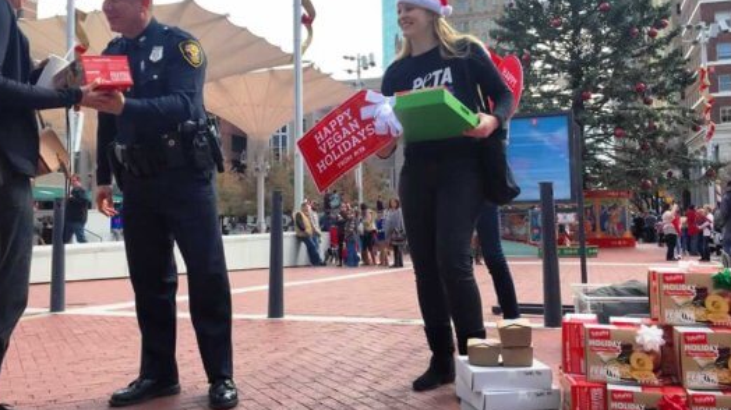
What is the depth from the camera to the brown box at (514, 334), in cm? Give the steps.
Opposite edges: (498, 333), (531, 333)
Real span parallel to the image plane: about 14.6 cm
Span in pixels = 531 - 498 = 33 px
Focal length: about 710 px
Distance from the camera = focal length * real span / span in pixels = 710 * 14.6 / 33 = 314.1 cm
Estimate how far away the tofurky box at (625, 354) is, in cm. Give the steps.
Opposite edges: (584, 348), (667, 348)
Real span parallel to the image plane: about 32.6 cm
Span in pixels = 667 - 584 = 83 px
Distance from the camera = focal length * real span / span in pixels = 710 * 32.6 / 83 = 278.9 cm
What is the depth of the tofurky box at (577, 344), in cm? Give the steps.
Opposite edges: (580, 313), (575, 374)
Real span parallel to the image plane: about 25.9 cm
Span in pixels = sqrt((580 - 575)^2 + (374 - 313)^2) = 61 px
Distance from the camera = focal length * real span / span in pixels = 710 * 25.9 / 61 = 301.5 cm
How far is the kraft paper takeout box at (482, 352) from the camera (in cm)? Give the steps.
Opposite edges: (467, 352), (500, 352)
Real span parallel to the image plane: about 14.7 cm
Span in pixels = 500 - 467 = 33 px
Distance from the camera = focal length * real span / span in pixels = 710 * 14.7 / 33 = 316.3 cm
